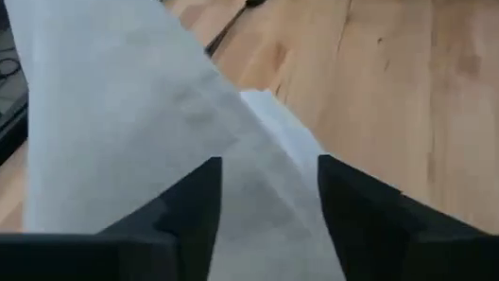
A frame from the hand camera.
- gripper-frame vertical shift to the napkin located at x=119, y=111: 0.015 m up
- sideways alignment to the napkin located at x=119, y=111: 0.059 m to the left
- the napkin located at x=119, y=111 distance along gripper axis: 0.017 m
